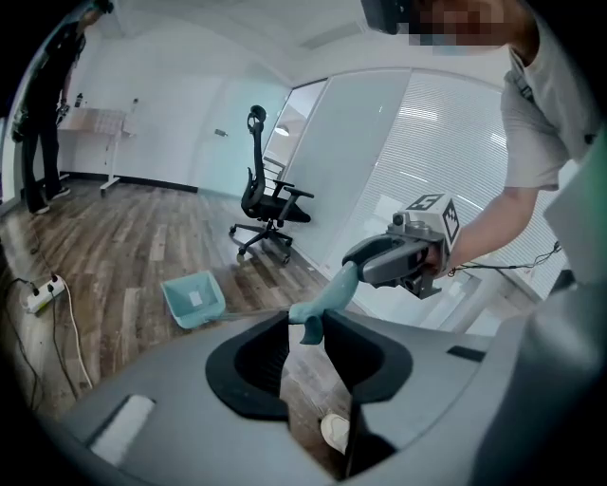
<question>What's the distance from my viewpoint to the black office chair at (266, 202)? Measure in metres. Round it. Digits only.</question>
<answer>1.15</answer>
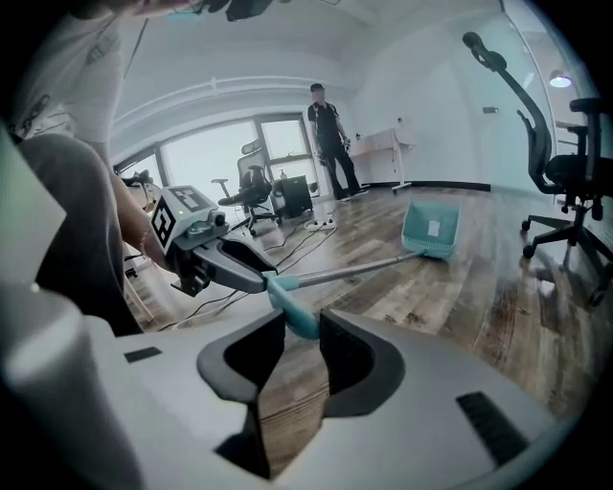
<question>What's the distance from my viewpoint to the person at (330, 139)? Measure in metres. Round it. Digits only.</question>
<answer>1.86</answer>
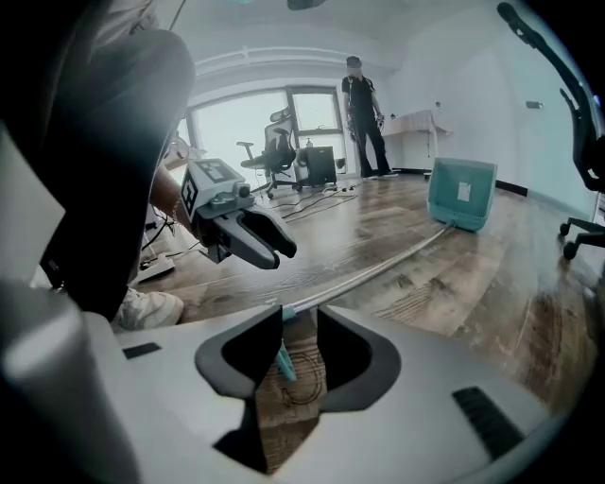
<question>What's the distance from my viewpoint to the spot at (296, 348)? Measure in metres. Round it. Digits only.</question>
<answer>0.17</answer>
